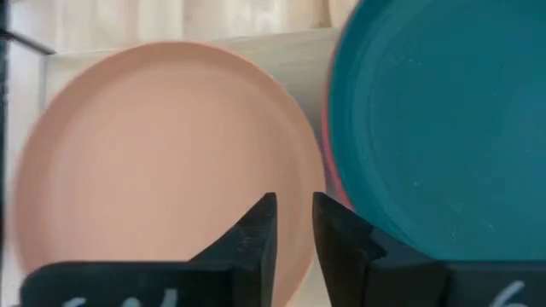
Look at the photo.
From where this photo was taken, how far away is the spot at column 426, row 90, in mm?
152 mm from the camera.
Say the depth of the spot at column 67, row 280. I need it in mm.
Close to 36 mm.
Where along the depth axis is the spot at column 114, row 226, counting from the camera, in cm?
Roughly 20.6 cm from the viewpoint.
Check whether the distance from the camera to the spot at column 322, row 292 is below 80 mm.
no
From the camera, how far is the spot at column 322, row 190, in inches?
Approximately 7.1 in.
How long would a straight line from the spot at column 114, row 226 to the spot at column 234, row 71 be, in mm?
About 145 mm, straight-line.
